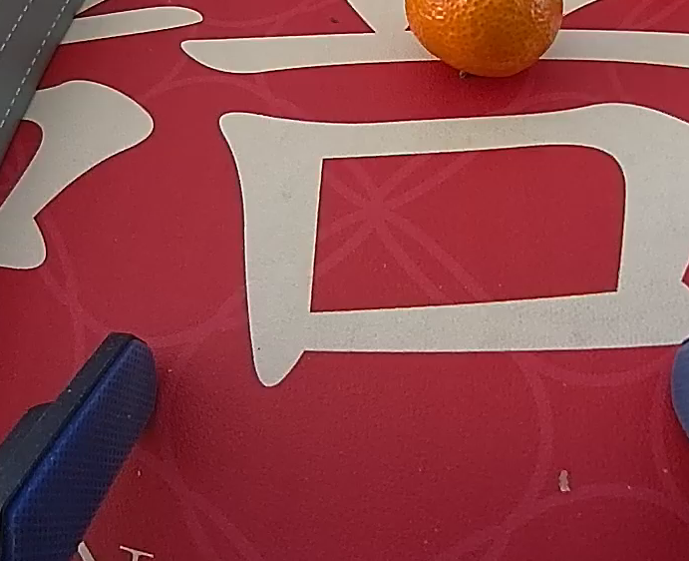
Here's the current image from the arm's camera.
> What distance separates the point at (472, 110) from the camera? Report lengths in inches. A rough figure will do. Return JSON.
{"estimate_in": 6}
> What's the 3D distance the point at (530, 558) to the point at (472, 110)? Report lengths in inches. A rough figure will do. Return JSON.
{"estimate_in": 4}
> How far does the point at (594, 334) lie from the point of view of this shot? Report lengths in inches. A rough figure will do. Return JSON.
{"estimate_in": 5}
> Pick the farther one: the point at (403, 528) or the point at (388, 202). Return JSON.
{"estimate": "point at (388, 202)"}
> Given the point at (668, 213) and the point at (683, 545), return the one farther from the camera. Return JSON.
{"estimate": "point at (668, 213)"}
